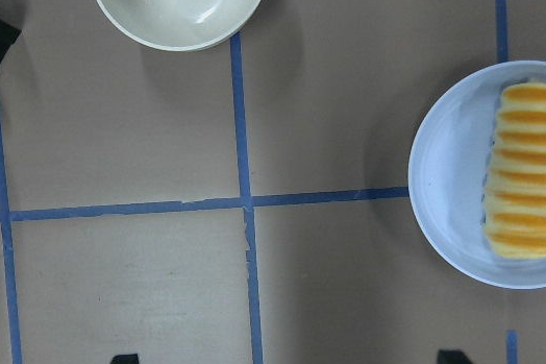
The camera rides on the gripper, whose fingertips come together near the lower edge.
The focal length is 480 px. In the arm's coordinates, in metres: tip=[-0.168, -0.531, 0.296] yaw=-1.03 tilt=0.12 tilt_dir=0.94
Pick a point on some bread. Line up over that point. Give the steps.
Bread: at (526, 192)
Going straight down, the gripper lands at: (278, 247)
Gap right in the image ≈ 0.207 m
Gap up in the image ≈ 0.049 m
Image right, in the arm's axes = (cos(yaw), sin(yaw)) = (cos(-1.03), sin(-1.03)) = (0.515, -0.857)
Image up, in the arm's axes = (-sin(yaw), cos(yaw)) = (0.857, 0.515)
Move = gap right × image right + gap up × image up = 0.207 × (0.515, -0.857) + 0.049 × (0.857, 0.515) = (0.149, -0.152) m
Goal = tip + move = (-0.168, -0.531) + (0.149, -0.152) = (-0.019, -0.683) m
Distance to move = √(0.149² + (-0.152)²) = 0.213 m
Already lined up (within 0.02 m)? 0.213 ≥ 0.02, so no
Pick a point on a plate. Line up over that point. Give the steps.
Plate: at (454, 135)
Going straight down, the gripper lands at: (278, 247)
Gap right in the image ≈ 0.164 m
Gap up in the image ≈ 0.102 m
Image right, in the arm's axes = (cos(yaw), sin(yaw)) = (cos(-1.03), sin(-1.03)) = (0.515, -0.857)
Image up, in the arm's axes = (-sin(yaw), cos(yaw)) = (0.857, 0.515)
Move = gap right × image right + gap up × image up = 0.164 × (0.515, -0.857) + 0.102 × (0.857, 0.515) = (0.172, -0.088) m
Goal = tip + move = (-0.168, -0.531) + (0.172, -0.088) = (0.004, -0.619) m
Distance to move = √(0.172² + (-0.088)²) = 0.193 m
Already lined up (within 0.02 m)? 0.193 ≥ 0.02, so no
